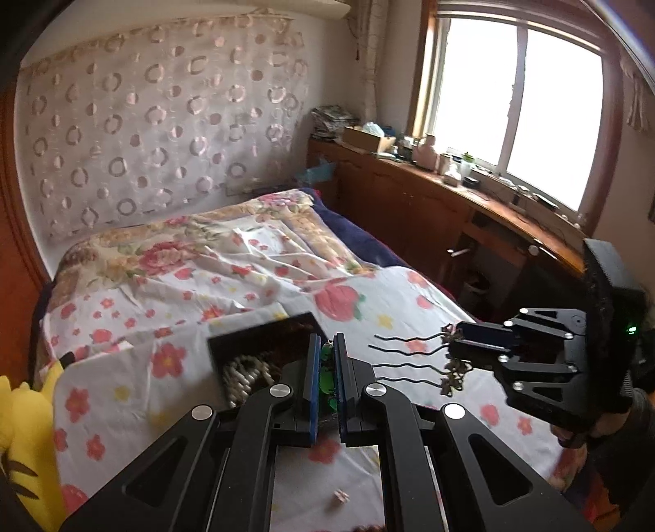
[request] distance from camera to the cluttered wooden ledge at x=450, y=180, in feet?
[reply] ~4.1 feet
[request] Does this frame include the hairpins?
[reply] yes
